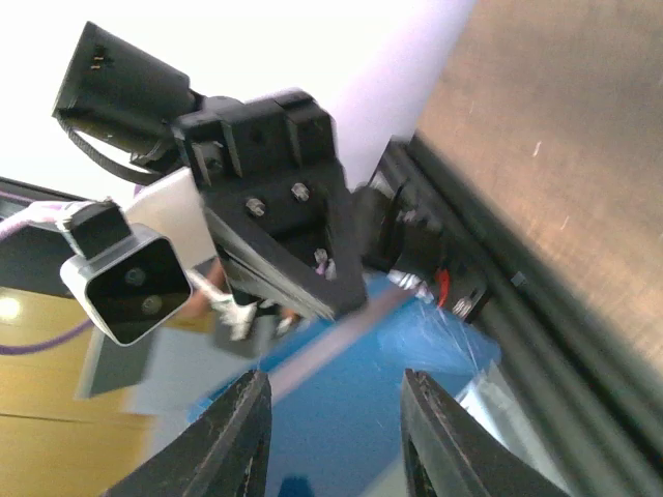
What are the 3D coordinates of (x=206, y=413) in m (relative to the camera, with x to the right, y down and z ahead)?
(-0.021, 0.028, 0.069)

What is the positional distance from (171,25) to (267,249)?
557 millimetres

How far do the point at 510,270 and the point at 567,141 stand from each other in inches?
4.83

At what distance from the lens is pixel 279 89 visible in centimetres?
63.9

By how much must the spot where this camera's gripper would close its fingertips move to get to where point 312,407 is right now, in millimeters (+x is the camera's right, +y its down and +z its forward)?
(-7, 13, 25)

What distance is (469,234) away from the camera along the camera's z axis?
1.446 ft

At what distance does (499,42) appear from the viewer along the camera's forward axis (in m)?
0.472

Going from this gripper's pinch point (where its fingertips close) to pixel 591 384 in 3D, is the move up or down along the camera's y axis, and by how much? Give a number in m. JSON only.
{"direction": "down", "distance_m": 0.060}

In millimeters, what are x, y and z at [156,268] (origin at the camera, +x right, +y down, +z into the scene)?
(-78, 9, 182)

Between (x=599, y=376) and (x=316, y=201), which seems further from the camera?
(x=599, y=376)

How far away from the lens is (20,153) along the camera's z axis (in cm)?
64.7

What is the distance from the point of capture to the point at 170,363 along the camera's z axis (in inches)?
122.72

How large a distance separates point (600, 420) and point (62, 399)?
369.1 cm

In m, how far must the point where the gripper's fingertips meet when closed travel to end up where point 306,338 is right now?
0.046

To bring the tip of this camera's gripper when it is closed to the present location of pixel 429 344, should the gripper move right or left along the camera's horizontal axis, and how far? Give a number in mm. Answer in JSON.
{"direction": "right", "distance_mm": 31}

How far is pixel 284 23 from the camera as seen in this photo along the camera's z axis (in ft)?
1.933

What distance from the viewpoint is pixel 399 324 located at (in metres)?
0.137

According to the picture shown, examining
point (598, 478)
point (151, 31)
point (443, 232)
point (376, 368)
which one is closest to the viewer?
point (376, 368)

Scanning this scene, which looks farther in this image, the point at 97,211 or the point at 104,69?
the point at 104,69

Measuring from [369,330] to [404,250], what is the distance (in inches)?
12.04

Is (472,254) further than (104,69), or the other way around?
(472,254)

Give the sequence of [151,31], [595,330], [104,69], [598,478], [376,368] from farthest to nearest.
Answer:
[151,31]
[595,330]
[598,478]
[104,69]
[376,368]

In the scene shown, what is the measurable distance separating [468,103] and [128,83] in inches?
16.48

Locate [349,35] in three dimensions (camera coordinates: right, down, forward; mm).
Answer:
(31, -323, 610)

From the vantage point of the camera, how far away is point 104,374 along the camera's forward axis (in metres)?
0.874

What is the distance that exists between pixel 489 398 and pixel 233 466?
0.342 m

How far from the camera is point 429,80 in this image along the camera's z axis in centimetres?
66.2
